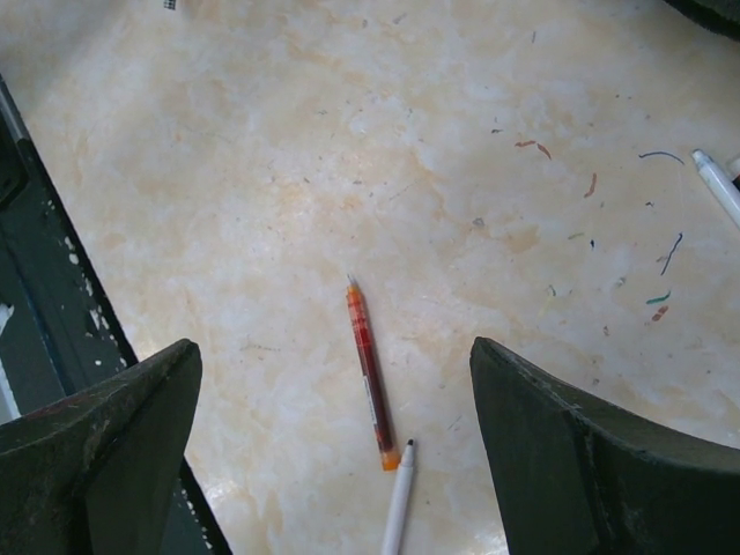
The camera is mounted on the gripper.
Input: Now find how far the spot at pixel <638, 126> is from the spot at pixel <304, 162>. [mm]
Output: That's roughly 209 millimeters.
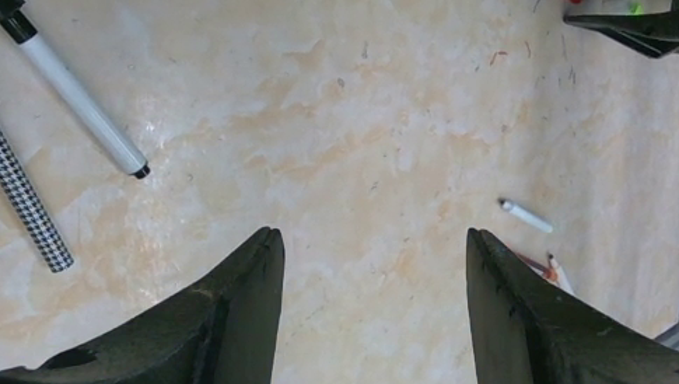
Input: Now find how far the spot at pixel <310, 79> is from the spot at pixel <598, 153>. [mm]
Output: That's roughly 353 millimeters.
